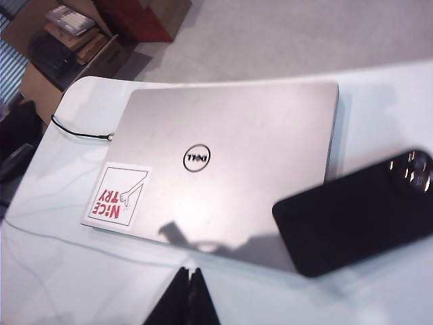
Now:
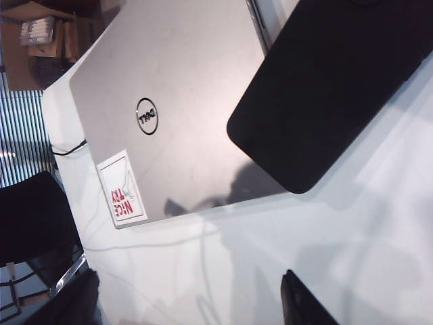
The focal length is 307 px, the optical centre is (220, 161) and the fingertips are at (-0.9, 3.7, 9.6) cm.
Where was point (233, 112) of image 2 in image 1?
[287, 198]
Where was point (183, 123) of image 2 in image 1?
[229, 182]
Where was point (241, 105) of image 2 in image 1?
[297, 198]
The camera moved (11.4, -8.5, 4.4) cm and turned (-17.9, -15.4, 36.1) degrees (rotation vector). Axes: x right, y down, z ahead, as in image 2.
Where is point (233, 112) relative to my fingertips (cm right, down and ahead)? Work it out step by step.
In image 1: (287, 198)
Lens distortion: small
Without the rotation = (287, 198) rotated by (17.9, 15.4, -36.1) degrees = (359, 24)
Parallax in x = 359 - 233 = 126 px
Pixels from centre = 359 - 220 = 139 px
Depth = (focal length · move right - pixels from centre · move ahead) / parallax = (307 · 11.4 - 139 · 4.4) / 126 = (3499.8 - 611.6) / 126 = 2888.2 / 126 = 22.9 cm
Right of the camera = (x - centre x) · depth / focal length = (233 - 220) · 22.9 / 307 = 1.0 cm
Down from the camera = (y - centre y) · depth / focal length = (112 - 161) · 22.9 / 307 = -3.7 cm
From the fingertips = (right, down, depth) - fingertips = (1.0, -3.7, 22.9) - (-0.9, 3.7, 9.6) = (1.9, -7.4, 13.3) cm
Would closing now pinch that exact spot? no
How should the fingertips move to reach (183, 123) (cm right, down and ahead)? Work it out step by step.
In image 1: (229, 182)
Lens distortion: small
Without the rotation = (229, 182) rotated by (17.9, 15.4, -36.1) degrees = (291, 52)
Parallax in x = 291 - 183 = 108 px
Pixels from centre = 291 - 220 = 71 px
Depth = (focal length · move right - pixels from centre · move ahead) / parallax = (307 · 11.4 - 71 · 4.4) / 108 = (3499.8 - 312.4) / 108 = 3187.4 / 108 = 29.5 cm
Right of the camera = (x - centre x) · depth / focal length = (183 - 220) · 29.5 / 307 = -3.6 cm
Down from the camera = (y - centre y) · depth / focal length = (123 - 161) · 29.5 / 307 = -3.7 cm
From the fingertips = (right, down, depth) - fingertips = (-3.6, -3.7, 29.5) - (-0.9, 3.7, 9.6) = (-2.7, -7.4, 19.9) cm
Would closing now pinch that exact spot? no
